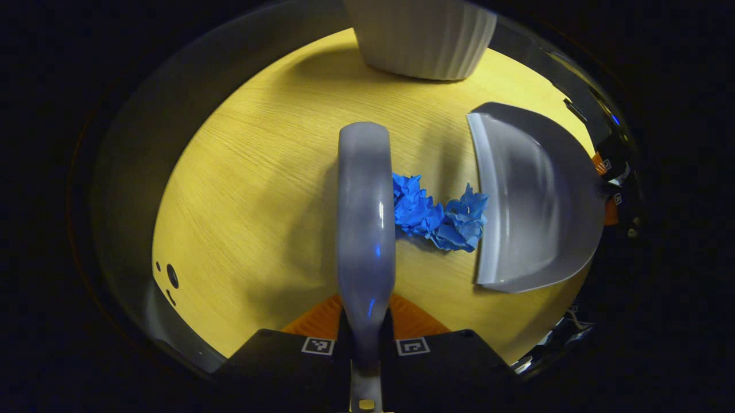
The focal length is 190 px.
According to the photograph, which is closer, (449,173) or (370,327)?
(370,327)

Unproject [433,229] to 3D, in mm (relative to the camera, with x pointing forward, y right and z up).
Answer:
(133, 51, -17)

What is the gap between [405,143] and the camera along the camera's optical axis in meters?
0.159

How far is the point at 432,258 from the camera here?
0.137 meters

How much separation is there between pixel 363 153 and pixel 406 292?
12.6 centimetres

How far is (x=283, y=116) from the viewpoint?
0.180 m

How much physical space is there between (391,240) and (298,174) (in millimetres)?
115

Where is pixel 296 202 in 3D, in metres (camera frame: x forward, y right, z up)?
(0.159, -0.064, 0.008)

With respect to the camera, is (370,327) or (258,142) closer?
(370,327)

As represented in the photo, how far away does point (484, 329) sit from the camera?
4.63 inches

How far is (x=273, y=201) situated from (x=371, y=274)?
12.5 cm

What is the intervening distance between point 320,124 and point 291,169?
2.51 inches

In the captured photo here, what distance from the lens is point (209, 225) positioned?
16.9 centimetres

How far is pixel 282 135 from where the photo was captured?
17.5 cm

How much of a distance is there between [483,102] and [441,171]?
14.2cm

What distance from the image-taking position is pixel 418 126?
16.2 centimetres

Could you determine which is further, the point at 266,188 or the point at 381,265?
the point at 266,188

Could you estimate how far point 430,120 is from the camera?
6.39 inches

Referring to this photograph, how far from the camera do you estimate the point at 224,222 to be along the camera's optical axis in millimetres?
166

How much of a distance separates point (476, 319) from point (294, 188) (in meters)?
0.226

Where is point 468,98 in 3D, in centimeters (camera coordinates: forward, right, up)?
(16.4, 12.8, 16.0)
